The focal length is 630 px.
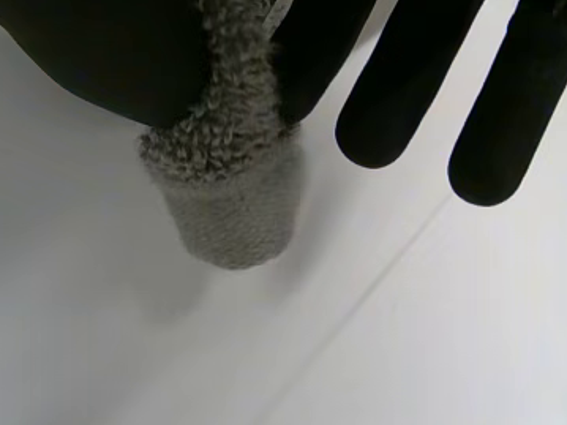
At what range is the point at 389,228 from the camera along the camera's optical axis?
0.241 metres

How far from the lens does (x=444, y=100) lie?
275mm

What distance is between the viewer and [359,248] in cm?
23.0

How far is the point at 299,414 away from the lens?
0.212m

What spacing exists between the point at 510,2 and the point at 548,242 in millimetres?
130

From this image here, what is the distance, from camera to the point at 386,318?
9.25 inches

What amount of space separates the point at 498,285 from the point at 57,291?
0.189m

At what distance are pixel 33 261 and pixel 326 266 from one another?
0.097 m

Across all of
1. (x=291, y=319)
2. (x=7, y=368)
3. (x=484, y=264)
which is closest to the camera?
(x=7, y=368)

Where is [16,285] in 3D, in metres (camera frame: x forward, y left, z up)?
(0.164, 0.070, -0.019)

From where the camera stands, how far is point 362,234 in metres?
0.232

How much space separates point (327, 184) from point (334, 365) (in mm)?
64

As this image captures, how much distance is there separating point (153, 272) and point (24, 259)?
0.119 feet

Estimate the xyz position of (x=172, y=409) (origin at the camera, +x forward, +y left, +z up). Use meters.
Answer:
(0.187, 0.033, -0.058)

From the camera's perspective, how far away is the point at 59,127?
171 millimetres

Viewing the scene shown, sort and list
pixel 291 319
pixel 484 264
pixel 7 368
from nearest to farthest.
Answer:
pixel 7 368
pixel 291 319
pixel 484 264

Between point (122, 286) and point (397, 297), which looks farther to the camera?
point (397, 297)

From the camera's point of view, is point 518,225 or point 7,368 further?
point 518,225

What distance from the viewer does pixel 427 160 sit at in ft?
0.856

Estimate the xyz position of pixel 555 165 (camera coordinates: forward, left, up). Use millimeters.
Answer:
(321, -142, 25)

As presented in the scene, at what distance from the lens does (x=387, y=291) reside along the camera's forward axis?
236mm

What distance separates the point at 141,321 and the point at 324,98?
0.105 metres
